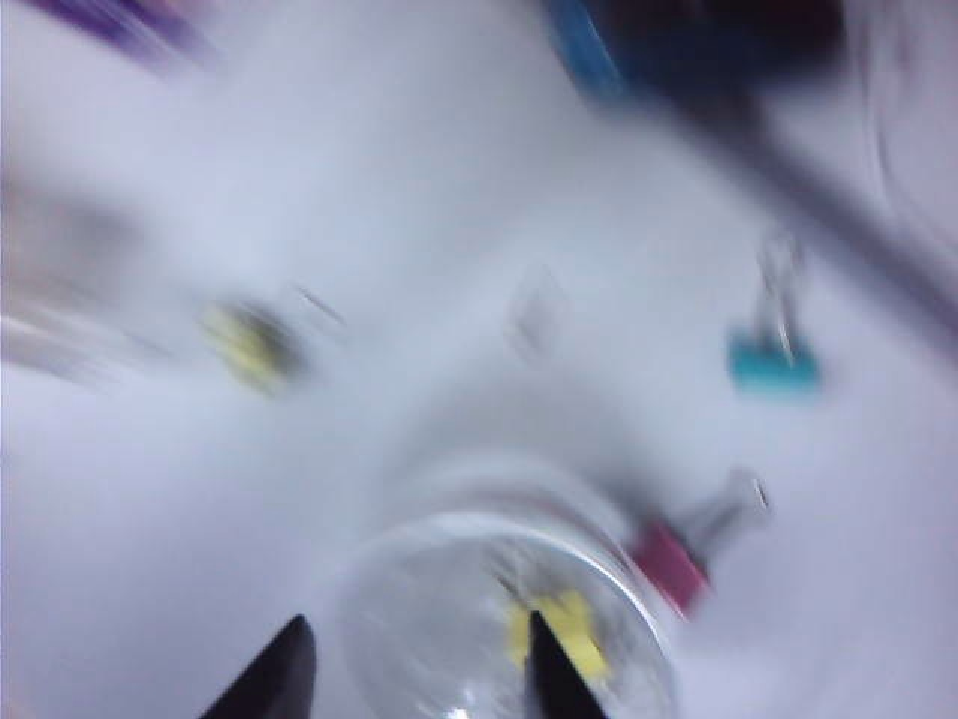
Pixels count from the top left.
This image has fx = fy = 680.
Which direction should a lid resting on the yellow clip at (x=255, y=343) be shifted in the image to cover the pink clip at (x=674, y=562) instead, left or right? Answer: right
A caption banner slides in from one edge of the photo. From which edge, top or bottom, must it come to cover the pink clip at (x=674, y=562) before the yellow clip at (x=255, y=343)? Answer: bottom
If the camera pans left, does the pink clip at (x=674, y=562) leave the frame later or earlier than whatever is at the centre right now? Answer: earlier
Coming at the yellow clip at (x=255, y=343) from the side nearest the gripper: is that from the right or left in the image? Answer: right
